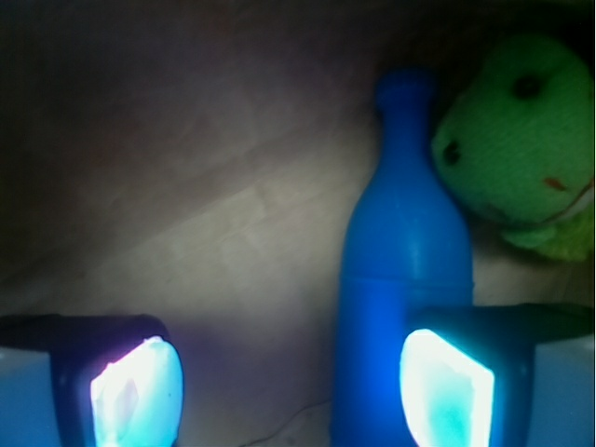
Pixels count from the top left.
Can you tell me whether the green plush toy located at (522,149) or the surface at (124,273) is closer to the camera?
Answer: The green plush toy located at (522,149)
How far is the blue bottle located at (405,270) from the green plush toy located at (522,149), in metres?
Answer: 0.034 m
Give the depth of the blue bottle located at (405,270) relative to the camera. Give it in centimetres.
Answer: 7.0 cm
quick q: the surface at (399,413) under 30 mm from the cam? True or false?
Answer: False
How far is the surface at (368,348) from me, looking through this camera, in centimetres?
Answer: 7.2 cm
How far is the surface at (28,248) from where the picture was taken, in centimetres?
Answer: 8.7 cm
